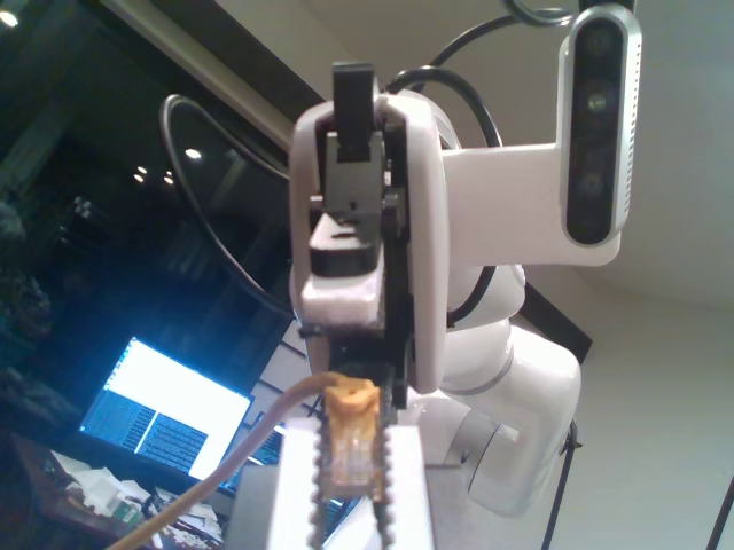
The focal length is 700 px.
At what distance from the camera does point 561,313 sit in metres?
2.893

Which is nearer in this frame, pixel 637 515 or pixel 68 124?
pixel 68 124

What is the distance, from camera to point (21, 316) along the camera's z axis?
2.213 meters

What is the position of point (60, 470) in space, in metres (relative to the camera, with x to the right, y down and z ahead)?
(-0.779, 0.481, 1.784)

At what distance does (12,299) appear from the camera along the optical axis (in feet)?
7.232

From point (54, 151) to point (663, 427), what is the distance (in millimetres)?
2272

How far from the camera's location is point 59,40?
2.182 m

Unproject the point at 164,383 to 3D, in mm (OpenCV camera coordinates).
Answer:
(-570, 288, 1966)

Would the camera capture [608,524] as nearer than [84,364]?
No

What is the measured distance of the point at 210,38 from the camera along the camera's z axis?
6.742 feet

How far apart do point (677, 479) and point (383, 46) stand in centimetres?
172.0

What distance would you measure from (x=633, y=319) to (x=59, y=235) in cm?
217.7

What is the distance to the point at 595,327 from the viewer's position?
2.982 m

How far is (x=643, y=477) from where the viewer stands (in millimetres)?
2473

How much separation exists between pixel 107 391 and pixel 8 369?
49.5 centimetres

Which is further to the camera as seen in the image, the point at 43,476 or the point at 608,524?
the point at 608,524

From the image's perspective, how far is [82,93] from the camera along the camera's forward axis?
87.72 inches
